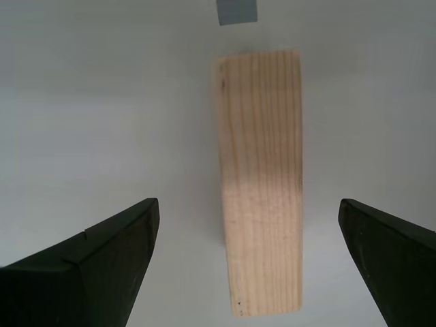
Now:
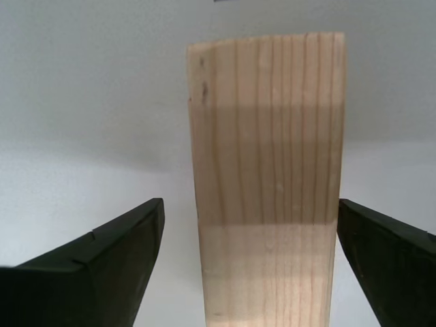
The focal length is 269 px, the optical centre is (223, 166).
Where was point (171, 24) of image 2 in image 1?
[189, 42]
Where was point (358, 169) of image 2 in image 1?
[327, 142]
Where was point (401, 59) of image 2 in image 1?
[352, 62]
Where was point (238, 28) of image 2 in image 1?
[236, 43]
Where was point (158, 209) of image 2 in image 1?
on the gripper
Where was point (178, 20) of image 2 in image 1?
[194, 39]
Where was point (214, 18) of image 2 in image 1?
[219, 37]
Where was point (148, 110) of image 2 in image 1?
[173, 104]
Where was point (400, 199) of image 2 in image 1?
[360, 164]
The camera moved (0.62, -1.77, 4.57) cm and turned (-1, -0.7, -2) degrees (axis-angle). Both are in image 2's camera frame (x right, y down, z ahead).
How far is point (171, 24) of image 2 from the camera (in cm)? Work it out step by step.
In image 1: (189, 42)
Lens distortion: small
Corrected for the turn = (189, 42) rotated by (1, 0.7, 2) degrees = (197, 35)
Parallax in x = 197 - 171 = 26 px
Pixels from centre = 197 - 223 = -26 px
Depth = (focal length * move right - pixels from centre * move ahead) / parallax = (269 * 0.62 - (-26) * 4.57) / 26 = (166.78 - (-118.82)) / 26 = 285.6 / 26 = 11.0 cm
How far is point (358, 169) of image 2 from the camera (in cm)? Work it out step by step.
In image 1: (327, 142)
Lens distortion: small
Corrected for the turn = (327, 142) rotated by (1, 0.7, 2) degrees = (332, 141)
Parallax in y = 141 - 169 = -28 px
Pixels from centre = 141 - 166 = -25 px
Depth = (focal length * move down - pixels from centre * move ahead) / parallax = (269 * (-1.77) - (-25) * 4.57) / (-28) = (-476.13 - (-114.25)) / (-28) = -361.88 / (-28) = 12.9 cm
